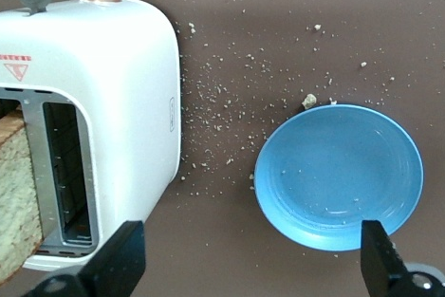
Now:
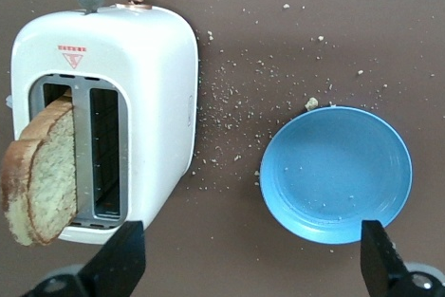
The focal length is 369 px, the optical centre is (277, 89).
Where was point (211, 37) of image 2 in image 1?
[193, 30]
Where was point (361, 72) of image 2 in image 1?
[364, 64]
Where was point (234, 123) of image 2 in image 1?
[224, 124]
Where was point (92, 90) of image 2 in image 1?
[46, 104]
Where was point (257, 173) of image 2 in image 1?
[252, 177]
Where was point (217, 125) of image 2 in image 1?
[206, 127]
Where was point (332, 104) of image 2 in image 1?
[332, 101]
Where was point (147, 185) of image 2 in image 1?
[119, 209]
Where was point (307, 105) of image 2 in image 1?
[305, 103]
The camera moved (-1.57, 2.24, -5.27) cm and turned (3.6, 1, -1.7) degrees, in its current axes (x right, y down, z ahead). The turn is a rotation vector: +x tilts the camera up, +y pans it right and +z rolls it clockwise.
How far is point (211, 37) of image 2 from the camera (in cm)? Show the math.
Match in image 1: (193, 30)
Lens distortion: small
With the camera's turn undone = (193, 30) rotated by (-3.6, -1, 1.7) degrees = (188, 51)
Disparity in x = 188 - 211 = -23 px
Pixels from centre = 188 - 277 = -89 px
Depth = (focal length * move right - pixels from centre * move ahead) / disparity = (369 * (-1.57) - (-89) * (-5.27)) / (-23) = (-579.33 - 469.03) / (-23) = -1048.36 / (-23) = 45.6 cm
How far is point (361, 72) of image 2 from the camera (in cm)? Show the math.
Match in image 1: (364, 64)
Lens distortion: small
With the camera's turn undone = (364, 64) rotated by (-3.6, -1, 1.7) degrees = (357, 90)
Disparity in y = 90 - 72 = 18 px
Pixels from centre = 90 - 89 = 1 px
Depth = (focal length * move down - pixels from centre * move ahead) / disparity = (369 * 2.24 - 1 * (-5.27)) / 18 = (826.56 - (-5.27)) / 18 = 831.83 / 18 = 46.2 cm
